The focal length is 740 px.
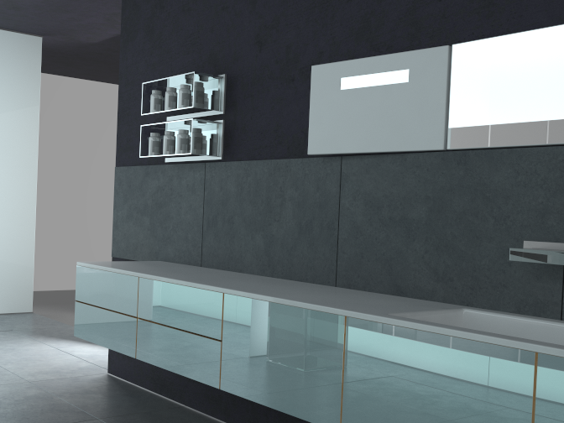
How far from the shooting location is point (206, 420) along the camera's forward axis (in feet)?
17.3

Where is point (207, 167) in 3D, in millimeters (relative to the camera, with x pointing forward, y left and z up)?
(5471, 548, 324)

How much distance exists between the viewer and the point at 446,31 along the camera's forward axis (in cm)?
391

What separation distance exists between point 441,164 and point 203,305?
1512 millimetres

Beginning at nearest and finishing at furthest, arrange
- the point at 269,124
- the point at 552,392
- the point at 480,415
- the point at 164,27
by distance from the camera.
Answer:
the point at 552,392 < the point at 480,415 < the point at 269,124 < the point at 164,27

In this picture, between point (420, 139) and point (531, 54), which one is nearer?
point (531, 54)

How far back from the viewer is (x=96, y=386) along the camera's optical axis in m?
6.10

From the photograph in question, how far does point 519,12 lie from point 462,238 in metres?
1.11

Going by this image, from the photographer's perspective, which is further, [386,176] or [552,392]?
[386,176]

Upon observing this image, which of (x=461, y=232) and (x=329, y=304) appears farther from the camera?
(x=461, y=232)

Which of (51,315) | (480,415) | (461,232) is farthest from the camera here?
(51,315)

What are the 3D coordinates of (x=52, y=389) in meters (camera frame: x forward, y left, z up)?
(5.94, 1.87, -1.44)

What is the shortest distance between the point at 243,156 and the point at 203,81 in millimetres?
612

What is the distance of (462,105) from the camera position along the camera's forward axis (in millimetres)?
3765

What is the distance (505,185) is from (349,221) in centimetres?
103

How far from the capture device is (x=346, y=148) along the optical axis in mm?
4282

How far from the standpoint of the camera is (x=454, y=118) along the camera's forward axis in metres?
3.80

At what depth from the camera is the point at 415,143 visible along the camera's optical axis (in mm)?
3962

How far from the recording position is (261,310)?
380cm

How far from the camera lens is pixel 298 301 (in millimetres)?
3586

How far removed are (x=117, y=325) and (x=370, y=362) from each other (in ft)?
7.49

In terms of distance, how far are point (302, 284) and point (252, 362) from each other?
0.75 meters

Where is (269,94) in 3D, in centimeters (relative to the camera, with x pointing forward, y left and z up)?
(499, 8, 78)
